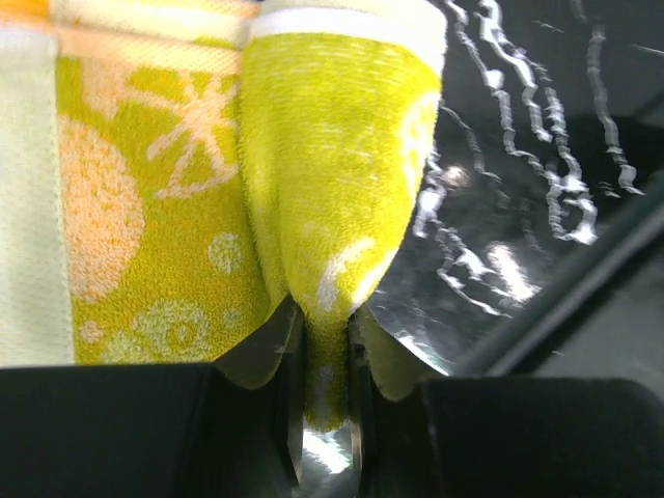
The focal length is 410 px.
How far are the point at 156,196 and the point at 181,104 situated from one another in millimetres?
32

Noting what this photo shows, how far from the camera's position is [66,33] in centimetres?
12.0

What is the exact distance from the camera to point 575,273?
0.213 metres

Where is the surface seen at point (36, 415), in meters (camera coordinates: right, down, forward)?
(-0.023, 0.013, 0.031)

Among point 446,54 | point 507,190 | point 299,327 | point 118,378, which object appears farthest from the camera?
point 507,190

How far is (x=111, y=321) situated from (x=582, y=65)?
0.221 metres

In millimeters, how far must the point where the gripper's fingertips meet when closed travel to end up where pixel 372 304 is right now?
32

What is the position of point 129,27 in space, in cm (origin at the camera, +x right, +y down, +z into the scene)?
(-6.3, -6.9, 12.3)

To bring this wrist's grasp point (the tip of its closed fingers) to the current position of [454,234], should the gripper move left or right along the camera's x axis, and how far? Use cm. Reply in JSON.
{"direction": "right", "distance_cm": 5.6}

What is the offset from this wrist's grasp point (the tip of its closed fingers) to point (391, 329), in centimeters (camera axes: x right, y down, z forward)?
(2.8, 1.5, 3.3)

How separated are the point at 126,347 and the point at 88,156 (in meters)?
0.066

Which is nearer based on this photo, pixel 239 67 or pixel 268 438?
pixel 268 438

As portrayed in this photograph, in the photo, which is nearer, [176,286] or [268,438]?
[268,438]

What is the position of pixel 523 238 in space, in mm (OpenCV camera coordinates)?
(91, -7, 194)

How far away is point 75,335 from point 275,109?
0.336 ft

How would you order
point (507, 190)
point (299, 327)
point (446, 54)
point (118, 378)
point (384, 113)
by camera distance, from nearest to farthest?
point (118, 378), point (299, 327), point (384, 113), point (446, 54), point (507, 190)

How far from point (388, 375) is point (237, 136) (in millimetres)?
98

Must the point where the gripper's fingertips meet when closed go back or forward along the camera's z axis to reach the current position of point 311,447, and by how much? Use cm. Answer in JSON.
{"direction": "forward", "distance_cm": 3.4}

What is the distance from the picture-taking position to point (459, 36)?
0.514 ft

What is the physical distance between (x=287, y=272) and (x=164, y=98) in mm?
69

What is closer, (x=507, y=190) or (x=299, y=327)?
(x=299, y=327)

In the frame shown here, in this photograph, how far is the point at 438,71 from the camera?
0.149 m

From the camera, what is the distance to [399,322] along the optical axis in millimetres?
182

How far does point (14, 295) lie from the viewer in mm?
130

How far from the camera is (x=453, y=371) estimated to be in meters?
0.201

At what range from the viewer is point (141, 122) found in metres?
0.130

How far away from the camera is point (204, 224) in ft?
0.460
